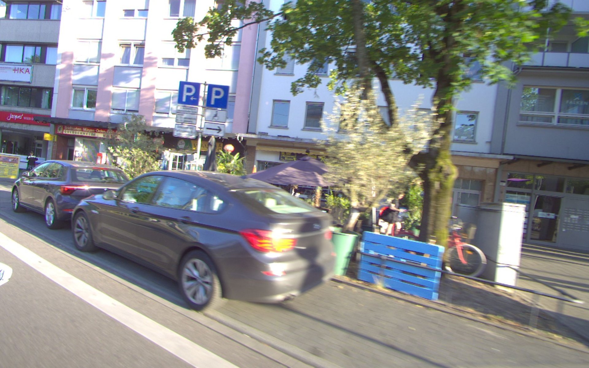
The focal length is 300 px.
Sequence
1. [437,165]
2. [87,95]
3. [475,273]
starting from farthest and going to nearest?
[87,95], [475,273], [437,165]

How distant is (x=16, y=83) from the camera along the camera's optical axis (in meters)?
28.1

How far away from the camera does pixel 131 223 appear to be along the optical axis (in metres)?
4.23

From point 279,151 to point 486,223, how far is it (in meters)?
11.8

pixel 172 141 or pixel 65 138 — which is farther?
pixel 65 138

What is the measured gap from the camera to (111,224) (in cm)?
452

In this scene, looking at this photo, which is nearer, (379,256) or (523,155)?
(379,256)

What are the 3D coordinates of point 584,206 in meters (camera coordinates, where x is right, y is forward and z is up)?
(13.41, 14.08, -0.66)

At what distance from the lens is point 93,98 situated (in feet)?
74.3

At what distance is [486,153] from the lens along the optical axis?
590 inches

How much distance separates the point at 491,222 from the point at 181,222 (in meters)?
5.92

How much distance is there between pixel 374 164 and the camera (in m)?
4.54

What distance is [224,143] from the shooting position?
707 inches

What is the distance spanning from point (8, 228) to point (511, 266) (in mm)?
10120

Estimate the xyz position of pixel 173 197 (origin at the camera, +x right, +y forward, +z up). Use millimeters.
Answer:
(-1754, 4344, -76)

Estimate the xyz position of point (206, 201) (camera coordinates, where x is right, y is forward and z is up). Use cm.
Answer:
(-107, 365, -10)

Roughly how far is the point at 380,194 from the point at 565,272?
24.5ft

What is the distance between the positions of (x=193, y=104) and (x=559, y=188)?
20.2 metres

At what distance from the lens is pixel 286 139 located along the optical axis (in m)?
15.8

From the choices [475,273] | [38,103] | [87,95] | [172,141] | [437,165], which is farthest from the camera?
[38,103]

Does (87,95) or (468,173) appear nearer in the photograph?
(468,173)

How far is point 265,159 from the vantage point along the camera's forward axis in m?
17.4

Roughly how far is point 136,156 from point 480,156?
551 inches
